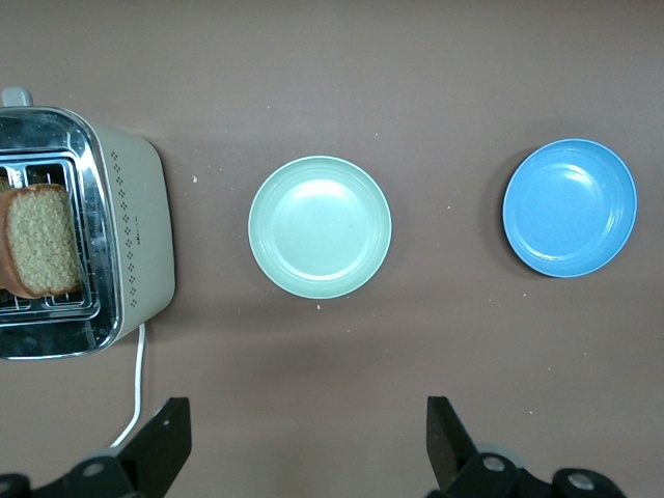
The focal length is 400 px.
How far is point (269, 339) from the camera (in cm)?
60.0
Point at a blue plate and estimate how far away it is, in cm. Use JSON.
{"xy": [571, 196], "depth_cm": 58.6}
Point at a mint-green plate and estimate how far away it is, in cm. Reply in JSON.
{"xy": [319, 215], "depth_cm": 57.4}
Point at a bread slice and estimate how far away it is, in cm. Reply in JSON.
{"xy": [39, 267], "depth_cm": 37.1}
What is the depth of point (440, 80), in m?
0.56
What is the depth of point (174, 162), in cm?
56.1
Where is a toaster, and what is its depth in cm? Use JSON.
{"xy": [109, 171], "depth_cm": 40.2}
